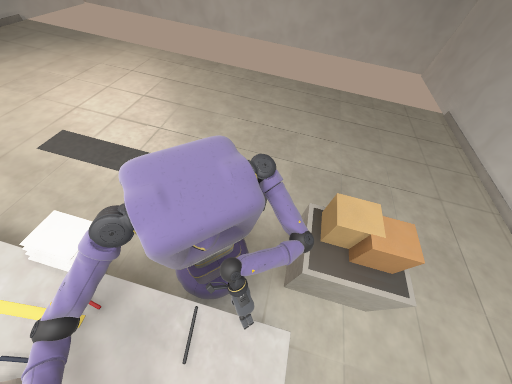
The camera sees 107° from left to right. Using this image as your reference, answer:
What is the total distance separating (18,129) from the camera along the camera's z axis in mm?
2238

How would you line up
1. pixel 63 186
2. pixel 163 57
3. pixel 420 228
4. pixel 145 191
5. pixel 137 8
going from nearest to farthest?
pixel 145 191 → pixel 63 186 → pixel 420 228 → pixel 163 57 → pixel 137 8

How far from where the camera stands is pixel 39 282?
0.69 meters

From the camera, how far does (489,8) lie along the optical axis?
10.220 ft

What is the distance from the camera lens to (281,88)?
342.5 cm

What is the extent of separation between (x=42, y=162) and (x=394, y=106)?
16.873ft

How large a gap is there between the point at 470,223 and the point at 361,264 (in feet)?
6.58

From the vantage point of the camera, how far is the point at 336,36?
4.31m

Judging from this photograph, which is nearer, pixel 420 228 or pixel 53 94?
pixel 420 228

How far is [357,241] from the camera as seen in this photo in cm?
109.5

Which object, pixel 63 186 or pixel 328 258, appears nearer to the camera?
pixel 328 258

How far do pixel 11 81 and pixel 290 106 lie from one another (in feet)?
13.52

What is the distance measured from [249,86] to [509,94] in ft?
11.77

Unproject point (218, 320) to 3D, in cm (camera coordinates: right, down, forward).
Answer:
(-13.5, 46.1, 68.3)

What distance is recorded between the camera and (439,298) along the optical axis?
1.62 metres

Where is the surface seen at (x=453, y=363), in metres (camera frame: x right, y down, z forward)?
(1.426, 1.238, 1.373)

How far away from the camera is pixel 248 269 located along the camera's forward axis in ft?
1.88

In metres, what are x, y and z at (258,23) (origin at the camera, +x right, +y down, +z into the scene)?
(0.059, -3.966, 4.478)

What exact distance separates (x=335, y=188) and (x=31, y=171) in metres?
3.22

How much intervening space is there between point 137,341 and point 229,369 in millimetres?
316

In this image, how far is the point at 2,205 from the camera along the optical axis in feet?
5.59

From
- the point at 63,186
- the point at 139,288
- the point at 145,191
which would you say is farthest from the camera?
the point at 63,186

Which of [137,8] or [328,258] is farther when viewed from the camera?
[137,8]
